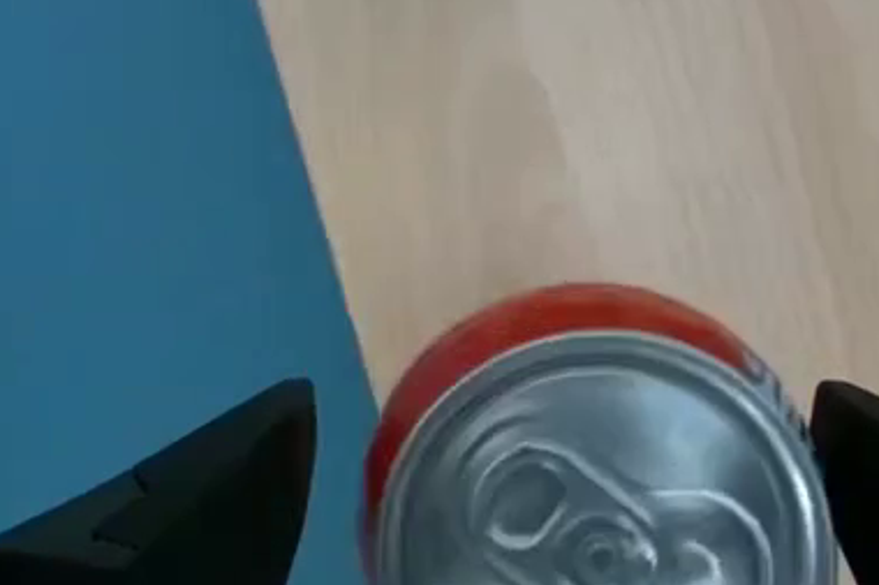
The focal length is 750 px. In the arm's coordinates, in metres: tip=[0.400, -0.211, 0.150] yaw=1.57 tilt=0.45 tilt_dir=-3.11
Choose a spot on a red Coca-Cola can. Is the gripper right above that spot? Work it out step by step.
Red Coca-Cola can: at (597, 546)
Where the gripper would land: (575, 416)
Offset right in the picture: about 0.001 m
Offset up in the picture: about -0.014 m
Picture right, in the arm's axes = (cos(yaw), sin(yaw)) = (cos(1.57), sin(1.57)) = (0.001, 1.000)
Picture up, in the arm's axes = (-sin(yaw), cos(yaw)) = (-1.000, 0.001)
Move = offset right * picture right + offset up * picture up = 0.001 * (0.001, 1.000) + (-0.014) * (-1.000, 0.001) = (0.014, 0.001) m
Target = tip + move = (0.400, -0.211) + (0.014, 0.001) = (0.414, -0.210) m
Distance to move = sqrt(0.014^2 + 0.001^2) = 0.014 m
Lined up (within 0.02 m)? 0.014 < 0.02, so yes
